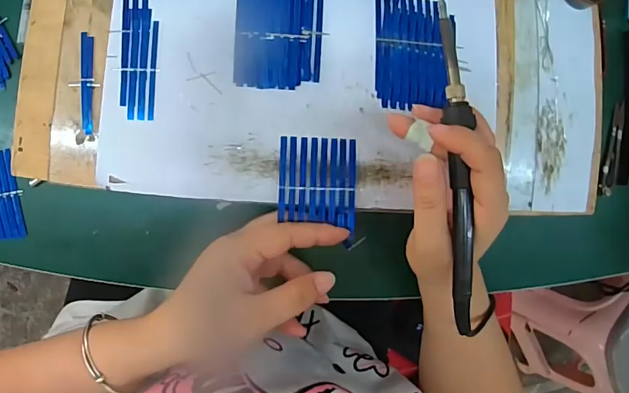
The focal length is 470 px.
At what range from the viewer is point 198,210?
1.098ft

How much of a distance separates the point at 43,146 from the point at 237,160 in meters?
0.139

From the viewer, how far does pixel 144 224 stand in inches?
12.94

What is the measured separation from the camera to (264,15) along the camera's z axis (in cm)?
30.1

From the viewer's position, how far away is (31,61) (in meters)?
0.278

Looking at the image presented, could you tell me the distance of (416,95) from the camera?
0.331 m

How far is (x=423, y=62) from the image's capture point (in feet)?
1.077

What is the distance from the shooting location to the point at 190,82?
300mm

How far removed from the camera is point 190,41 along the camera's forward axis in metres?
0.294

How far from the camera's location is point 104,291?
0.449 m

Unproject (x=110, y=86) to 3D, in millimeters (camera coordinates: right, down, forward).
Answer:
(-138, -73, 289)

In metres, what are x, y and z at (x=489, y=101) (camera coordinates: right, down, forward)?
(0.139, -0.068, 0.343)

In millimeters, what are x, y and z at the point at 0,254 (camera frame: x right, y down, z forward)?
(-244, 57, 311)
